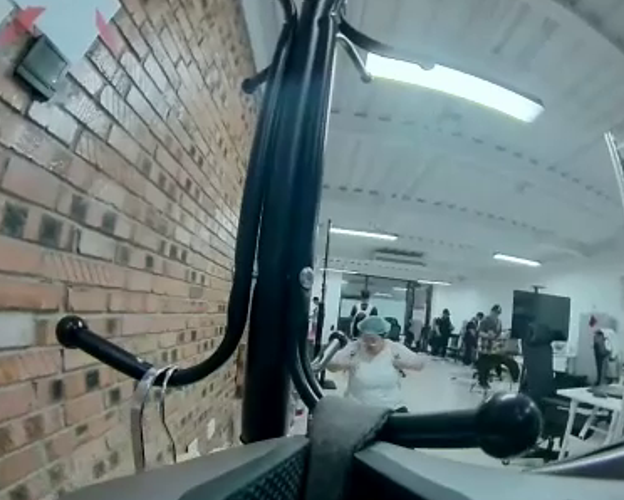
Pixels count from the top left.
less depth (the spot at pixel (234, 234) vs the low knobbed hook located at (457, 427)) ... low knobbed hook located at (457, 427)
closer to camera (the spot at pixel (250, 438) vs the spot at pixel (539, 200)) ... spot at pixel (250, 438)
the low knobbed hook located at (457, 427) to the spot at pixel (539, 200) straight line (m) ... 3.96
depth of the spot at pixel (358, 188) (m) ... 3.31
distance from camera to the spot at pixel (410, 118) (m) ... 2.08
